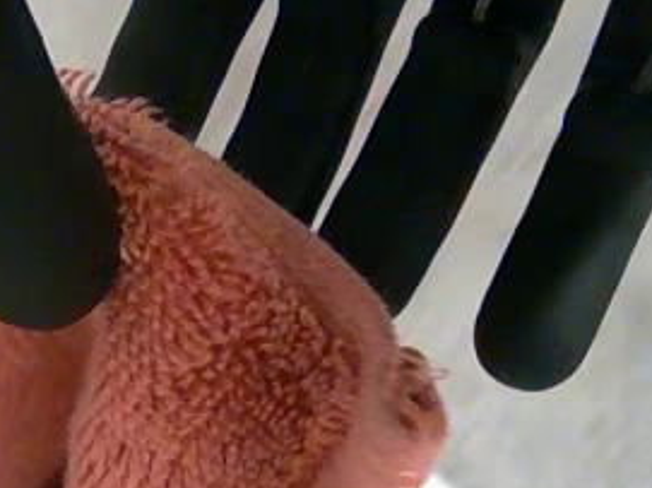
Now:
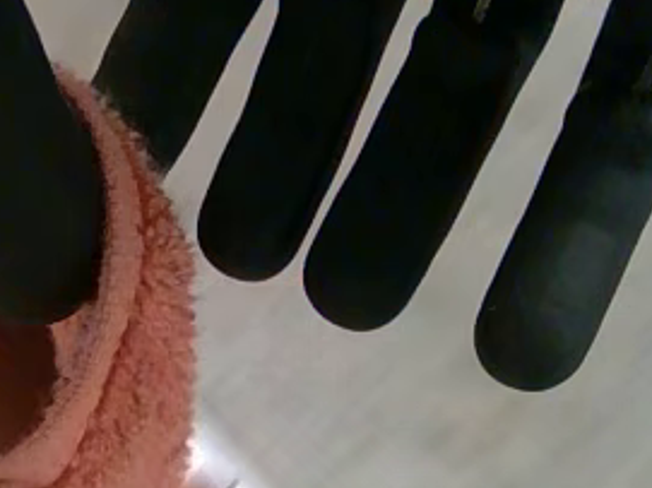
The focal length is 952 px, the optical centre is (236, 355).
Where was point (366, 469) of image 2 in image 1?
out of view
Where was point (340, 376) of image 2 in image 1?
[580, 429]
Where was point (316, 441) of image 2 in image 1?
out of view
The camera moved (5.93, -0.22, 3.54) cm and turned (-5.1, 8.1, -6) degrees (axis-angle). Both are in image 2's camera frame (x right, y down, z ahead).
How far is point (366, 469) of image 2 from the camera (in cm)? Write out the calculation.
Same point in image 1: out of view, so can't triangulate
Depth by eye ≈ 55.7 cm
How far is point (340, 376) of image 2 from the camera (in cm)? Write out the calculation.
Same point in image 1: (580, 429)
Lens distortion: small
Without the rotation = (580, 429) rotated by (5.1, -8.1, 6) degrees = (429, 370)
Parallax in x = 429 - 340 = 89 px
Pixels from centre = 429 - 236 = 193 px
Depth = (focal length × move right - pixels from centre × move ahead) / parallax = (952 × 5.93 - 193 × 3.54) / 89 = (5645.36 - 683.22) / 89 = 4962.14 / 89 = 55.8 cm
